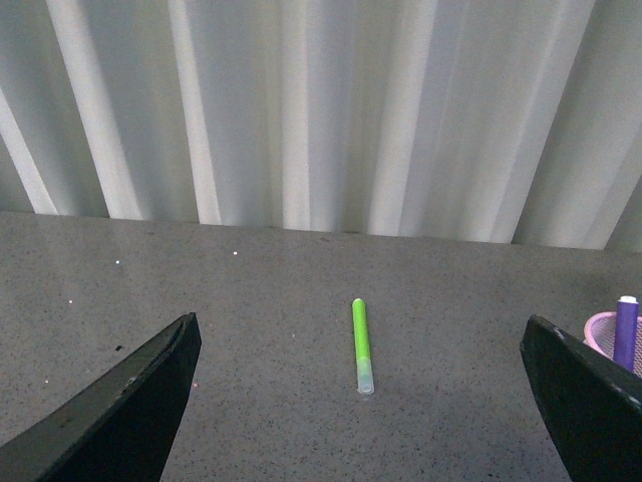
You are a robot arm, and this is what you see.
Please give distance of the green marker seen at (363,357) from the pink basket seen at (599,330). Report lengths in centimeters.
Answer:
22.5
